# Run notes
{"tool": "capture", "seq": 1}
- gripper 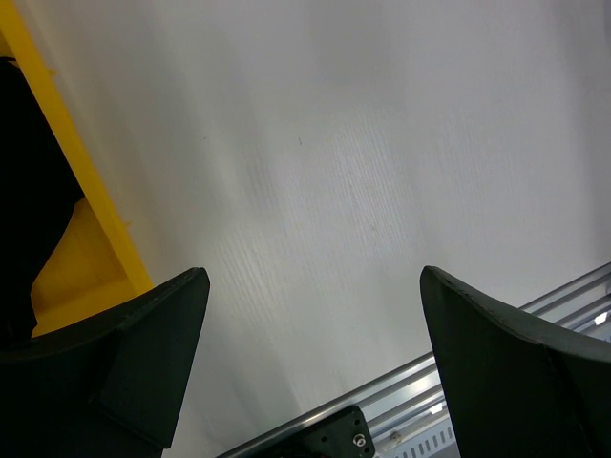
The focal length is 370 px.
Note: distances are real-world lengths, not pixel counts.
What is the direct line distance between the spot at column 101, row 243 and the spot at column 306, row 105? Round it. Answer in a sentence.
The spot at column 101, row 243 and the spot at column 306, row 105 are 22 centimetres apart.
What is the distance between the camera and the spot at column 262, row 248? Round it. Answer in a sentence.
From the lens, the spot at column 262, row 248 is about 36 centimetres away.
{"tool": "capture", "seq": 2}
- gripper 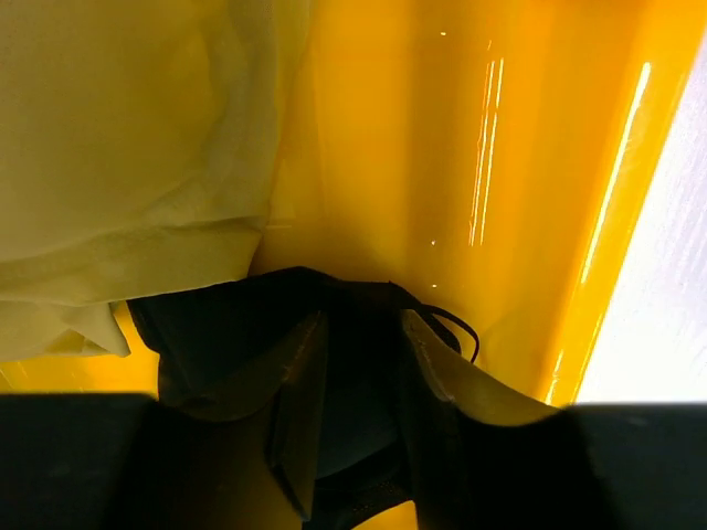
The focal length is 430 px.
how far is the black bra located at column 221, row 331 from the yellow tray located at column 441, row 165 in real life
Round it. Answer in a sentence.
The yellow tray located at column 441, row 165 and the black bra located at column 221, row 331 sit about 10 centimetres from each other.
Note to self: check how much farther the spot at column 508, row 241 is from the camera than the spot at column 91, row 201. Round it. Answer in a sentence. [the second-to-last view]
The extra depth of the spot at column 508, row 241 over the spot at column 91, row 201 is 19 centimetres.
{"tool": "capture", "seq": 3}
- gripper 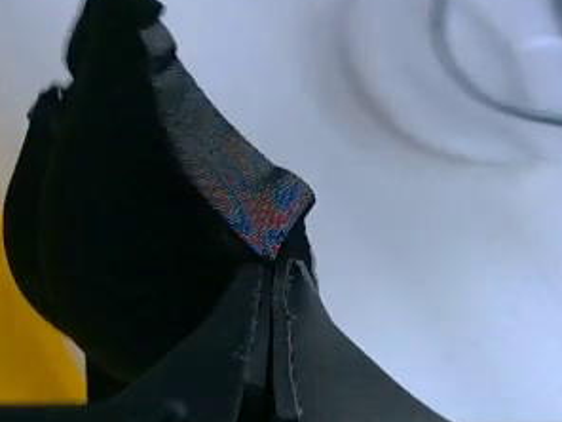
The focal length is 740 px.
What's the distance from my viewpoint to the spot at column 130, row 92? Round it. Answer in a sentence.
The spot at column 130, row 92 lies at roughly 17 centimetres from the camera.
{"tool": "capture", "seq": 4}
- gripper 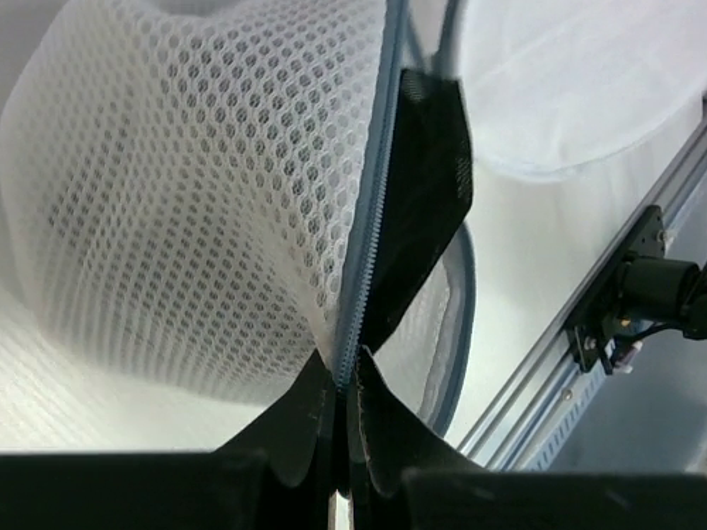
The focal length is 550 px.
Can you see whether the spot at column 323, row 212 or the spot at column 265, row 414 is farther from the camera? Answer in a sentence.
Measured from the camera, the farther of the spot at column 323, row 212 and the spot at column 265, row 414 is the spot at column 323, row 212.
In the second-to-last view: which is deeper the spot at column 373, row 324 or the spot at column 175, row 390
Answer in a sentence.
Out of the spot at column 373, row 324 and the spot at column 175, row 390, the one further from the camera is the spot at column 373, row 324.
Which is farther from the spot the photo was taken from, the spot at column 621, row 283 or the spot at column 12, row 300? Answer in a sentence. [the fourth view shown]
Of the spot at column 621, row 283 and the spot at column 12, row 300, the one farther from the camera is the spot at column 621, row 283.
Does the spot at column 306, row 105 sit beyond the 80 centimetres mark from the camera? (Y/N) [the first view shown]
N
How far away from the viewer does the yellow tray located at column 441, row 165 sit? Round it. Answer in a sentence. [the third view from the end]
The yellow tray located at column 441, row 165 lies at roughly 14 centimetres from the camera.
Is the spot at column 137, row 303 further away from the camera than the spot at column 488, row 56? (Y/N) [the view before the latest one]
N
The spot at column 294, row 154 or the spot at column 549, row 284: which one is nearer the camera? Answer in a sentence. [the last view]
Between the spot at column 294, row 154 and the spot at column 549, row 284, the one closer to the camera is the spot at column 294, row 154.
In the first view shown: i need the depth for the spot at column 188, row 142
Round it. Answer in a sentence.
In camera coordinates, the spot at column 188, row 142 has a depth of 32 centimetres.
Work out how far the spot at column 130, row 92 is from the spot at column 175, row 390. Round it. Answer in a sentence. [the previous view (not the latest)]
Going straight from the spot at column 130, row 92 to the spot at column 175, row 390 covers 10 centimetres.
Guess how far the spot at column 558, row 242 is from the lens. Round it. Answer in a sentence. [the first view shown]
The distance between the camera and the spot at column 558, row 242 comes out to 46 centimetres.
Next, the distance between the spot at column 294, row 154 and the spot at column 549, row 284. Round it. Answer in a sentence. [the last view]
The real-world distance between the spot at column 294, row 154 and the spot at column 549, row 284 is approximately 40 centimetres.
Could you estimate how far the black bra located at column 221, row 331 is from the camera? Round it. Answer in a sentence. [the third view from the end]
The distance from the camera to the black bra located at column 221, row 331 is 16 centimetres.
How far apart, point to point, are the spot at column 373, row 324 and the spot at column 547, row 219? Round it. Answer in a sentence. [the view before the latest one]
Taking depth into account, the spot at column 373, row 324 and the spot at column 547, row 219 are 15 centimetres apart.
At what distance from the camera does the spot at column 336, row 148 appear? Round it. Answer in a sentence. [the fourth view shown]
The distance from the camera to the spot at column 336, row 148 is 12 centimetres.
